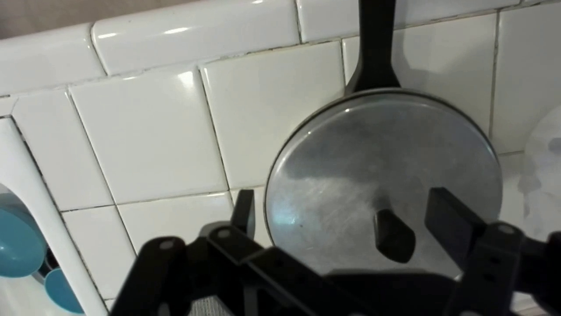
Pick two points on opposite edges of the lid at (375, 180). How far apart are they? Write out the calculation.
Physical size ≈ 14.6 cm
Edge pixels: (269, 178), (501, 184)
Apparent size = √((501 - 269)² + (184 - 178)²) = 232 px
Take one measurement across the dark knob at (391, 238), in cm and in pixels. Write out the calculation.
Physical size ≈ 2.2 cm
Edge pixels: (379, 251), (405, 223)
Apparent size = √((405 - 379)² + (251 - 223)²) = 38 px
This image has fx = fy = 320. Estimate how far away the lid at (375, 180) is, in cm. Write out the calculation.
Distance = focal length × physical size / apparent size = 320 × 14.6 / 232 = 20.1 cm
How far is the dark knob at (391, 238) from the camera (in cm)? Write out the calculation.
Distance = focal length × physical size / apparent size = 320 × 2.2 / 38 = 18.5 cm
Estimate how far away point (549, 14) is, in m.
0.224
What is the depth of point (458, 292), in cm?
7.6
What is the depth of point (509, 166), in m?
0.267
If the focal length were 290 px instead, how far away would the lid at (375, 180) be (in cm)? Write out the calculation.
Distance = focal length × physical size / apparent size = 290 × 14.6 / 232 = 18.2 cm
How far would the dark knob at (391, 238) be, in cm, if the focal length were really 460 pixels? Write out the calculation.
Distance = focal length × physical size / apparent size = 460 × 2.2 / 38 = 26.6 cm
